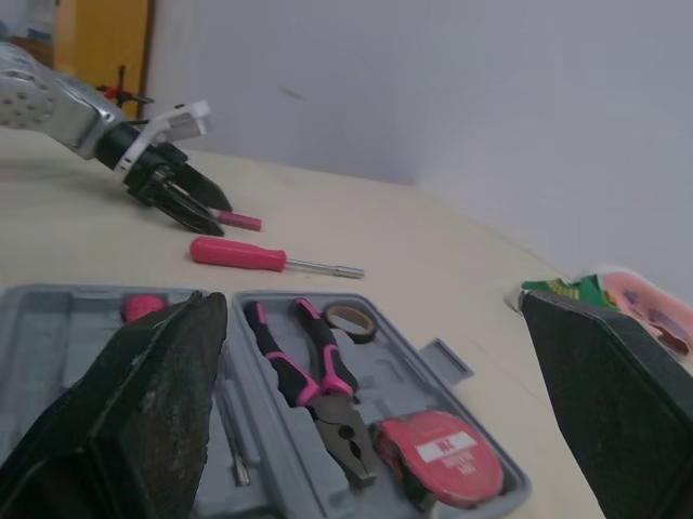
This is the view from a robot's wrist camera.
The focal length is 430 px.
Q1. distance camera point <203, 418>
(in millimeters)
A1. About 81 millimeters.

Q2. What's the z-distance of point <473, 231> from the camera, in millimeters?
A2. Looks like 779 millimeters.

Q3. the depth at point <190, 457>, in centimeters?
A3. It's 7.3 centimeters away.

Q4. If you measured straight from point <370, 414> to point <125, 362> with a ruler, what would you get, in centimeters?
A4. I'd say 20.7 centimeters.

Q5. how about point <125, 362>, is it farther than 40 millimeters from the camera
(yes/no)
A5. yes

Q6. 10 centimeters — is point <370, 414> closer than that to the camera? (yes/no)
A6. no

